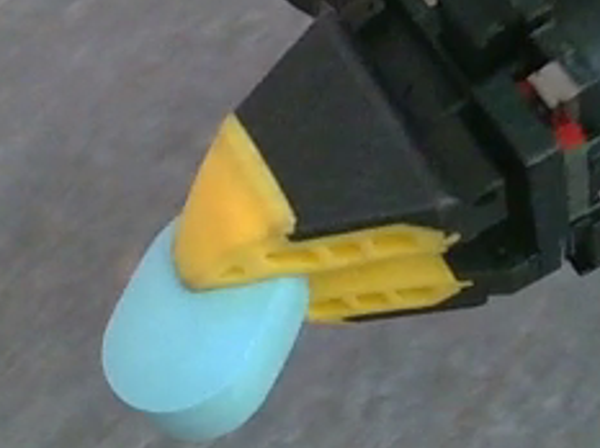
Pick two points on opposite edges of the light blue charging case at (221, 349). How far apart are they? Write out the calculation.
True size ≈ 4.4 cm
Edge pixels: (119, 302), (278, 375)
Size in the image = sqrt((278 - 119)^2 + (375 - 302)^2) = 175 px
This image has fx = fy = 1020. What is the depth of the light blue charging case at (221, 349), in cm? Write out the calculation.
Distance = focal length * true size / size in the image = 1020 * 4.4 / 175 = 25.6 cm
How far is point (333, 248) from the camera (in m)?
0.23
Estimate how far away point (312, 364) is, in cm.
45.4
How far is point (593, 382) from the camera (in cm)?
45.9
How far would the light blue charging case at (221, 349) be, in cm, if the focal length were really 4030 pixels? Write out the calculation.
Distance = focal length * true size / size in the image = 4030 * 4.4 / 175 = 101.3 cm
